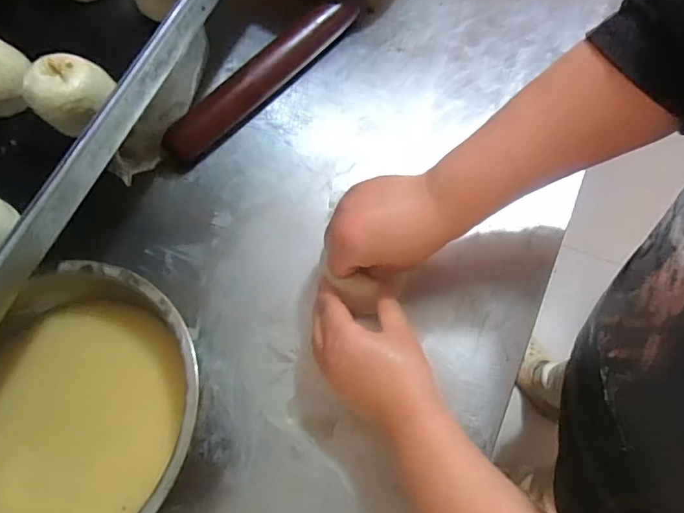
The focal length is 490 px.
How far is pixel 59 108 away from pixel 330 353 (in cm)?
27.0

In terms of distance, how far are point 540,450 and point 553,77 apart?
0.960m

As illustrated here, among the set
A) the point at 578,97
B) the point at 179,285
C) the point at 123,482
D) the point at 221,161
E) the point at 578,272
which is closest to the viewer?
the point at 578,97

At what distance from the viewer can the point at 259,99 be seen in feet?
1.746

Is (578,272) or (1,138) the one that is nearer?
(1,138)

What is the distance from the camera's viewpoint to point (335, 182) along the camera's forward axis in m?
0.500

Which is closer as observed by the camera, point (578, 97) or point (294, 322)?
point (578, 97)

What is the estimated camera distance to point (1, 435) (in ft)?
1.252

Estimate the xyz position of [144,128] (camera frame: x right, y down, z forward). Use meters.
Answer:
(-0.190, -0.123, 0.482)

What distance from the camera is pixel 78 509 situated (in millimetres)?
355

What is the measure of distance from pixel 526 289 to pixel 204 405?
0.982 feet

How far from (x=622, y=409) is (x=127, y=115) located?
397 millimetres

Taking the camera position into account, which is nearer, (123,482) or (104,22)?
(123,482)

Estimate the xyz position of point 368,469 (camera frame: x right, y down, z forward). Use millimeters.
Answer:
(20, 163, 375)

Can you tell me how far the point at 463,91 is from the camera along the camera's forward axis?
0.525m

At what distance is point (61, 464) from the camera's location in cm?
37.1

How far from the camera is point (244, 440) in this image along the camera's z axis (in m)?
0.406

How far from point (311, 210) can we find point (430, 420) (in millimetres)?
239

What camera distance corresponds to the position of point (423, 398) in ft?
1.098

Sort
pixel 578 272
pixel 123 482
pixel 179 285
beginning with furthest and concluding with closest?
pixel 578 272, pixel 179 285, pixel 123 482

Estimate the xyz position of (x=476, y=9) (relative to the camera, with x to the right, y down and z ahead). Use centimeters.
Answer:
(15.7, -28.9, 56.4)

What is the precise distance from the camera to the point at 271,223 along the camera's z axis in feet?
1.581

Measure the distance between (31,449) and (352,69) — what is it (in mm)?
460
